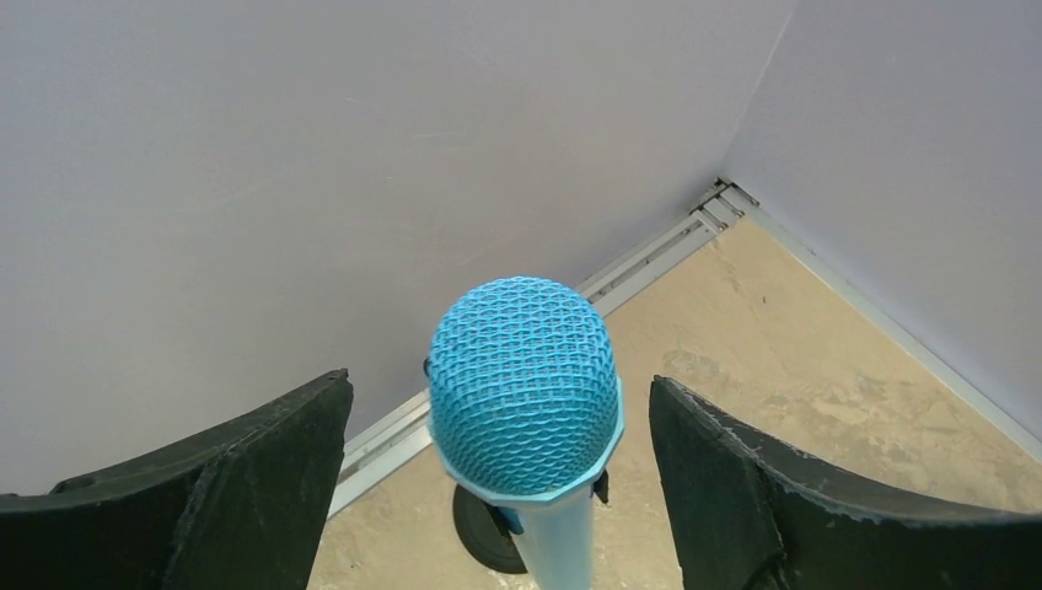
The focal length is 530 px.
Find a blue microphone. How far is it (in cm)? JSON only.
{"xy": [524, 387], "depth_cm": 10.7}
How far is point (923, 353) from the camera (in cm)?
53.4
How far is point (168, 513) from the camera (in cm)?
7.1
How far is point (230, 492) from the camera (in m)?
0.085
